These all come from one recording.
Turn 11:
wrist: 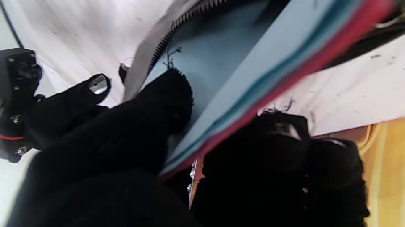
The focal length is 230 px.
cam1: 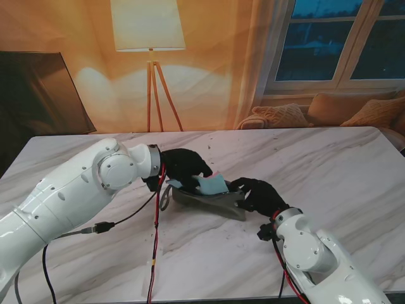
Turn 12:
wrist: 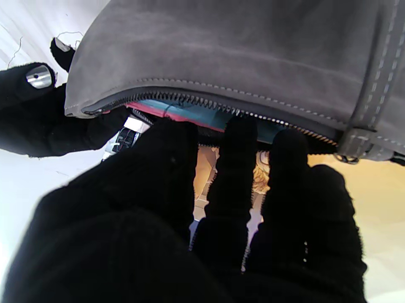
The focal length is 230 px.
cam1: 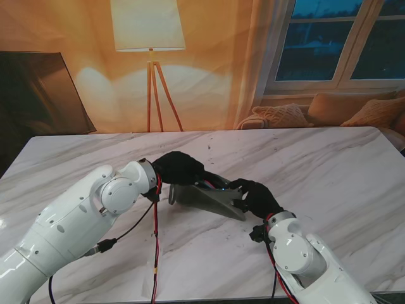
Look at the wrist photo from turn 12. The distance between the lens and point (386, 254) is 35 cm.
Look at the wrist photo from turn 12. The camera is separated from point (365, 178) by 42 cm.
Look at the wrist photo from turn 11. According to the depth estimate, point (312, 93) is 40 cm from the camera.
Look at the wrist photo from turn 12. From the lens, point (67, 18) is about 32 cm away.
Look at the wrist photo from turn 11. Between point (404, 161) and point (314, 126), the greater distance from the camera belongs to point (314, 126).
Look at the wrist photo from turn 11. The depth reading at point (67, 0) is 32 cm.
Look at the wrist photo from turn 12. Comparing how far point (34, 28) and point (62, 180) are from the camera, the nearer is point (34, 28).
